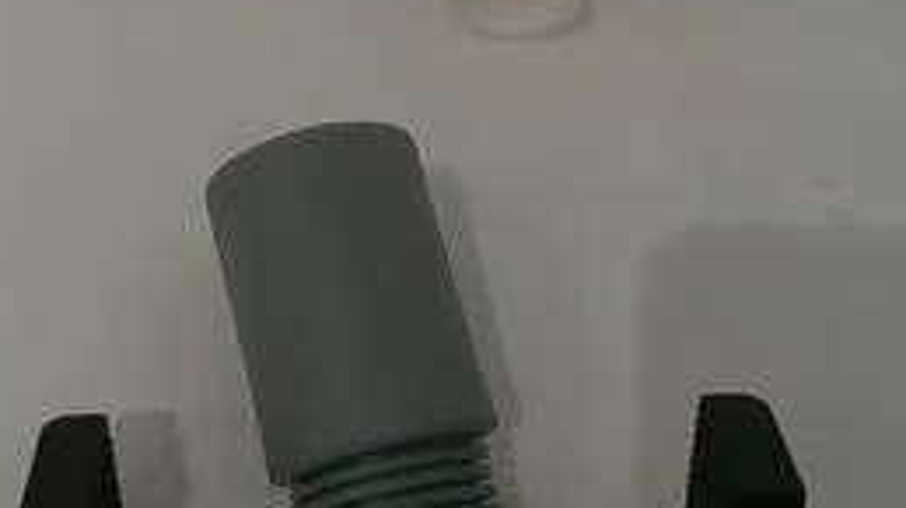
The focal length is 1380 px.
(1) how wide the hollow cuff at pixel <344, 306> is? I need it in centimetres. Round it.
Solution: 3
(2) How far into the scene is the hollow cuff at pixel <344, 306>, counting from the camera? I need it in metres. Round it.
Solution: 0.16
